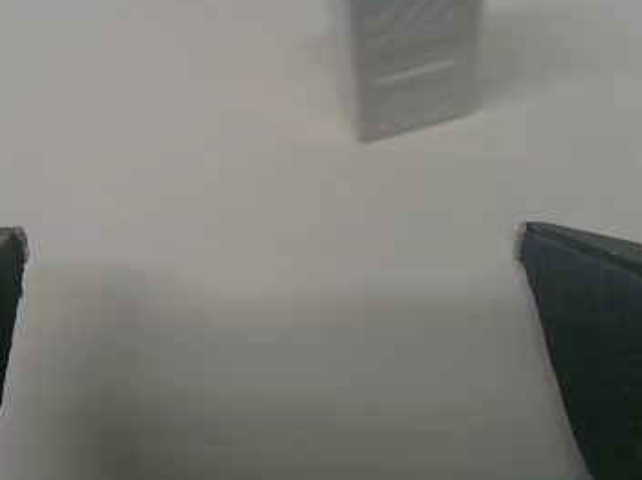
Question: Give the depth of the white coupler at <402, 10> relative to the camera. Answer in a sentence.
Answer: In camera coordinates, the white coupler at <402, 10> has a depth of 3.8 inches.

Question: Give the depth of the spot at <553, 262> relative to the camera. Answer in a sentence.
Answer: In camera coordinates, the spot at <553, 262> has a depth of 3.7 inches.

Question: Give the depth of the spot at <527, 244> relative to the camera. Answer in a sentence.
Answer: In camera coordinates, the spot at <527, 244> has a depth of 3.8 inches.

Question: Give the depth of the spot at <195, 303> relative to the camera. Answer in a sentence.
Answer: In camera coordinates, the spot at <195, 303> has a depth of 4.0 inches.

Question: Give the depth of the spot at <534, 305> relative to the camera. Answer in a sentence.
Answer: In camera coordinates, the spot at <534, 305> has a depth of 4.1 inches.

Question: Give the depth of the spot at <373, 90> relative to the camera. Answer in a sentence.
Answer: In camera coordinates, the spot at <373, 90> has a depth of 4.2 inches.

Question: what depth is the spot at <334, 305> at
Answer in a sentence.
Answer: The range from the camera to the spot at <334, 305> is 4.1 inches.

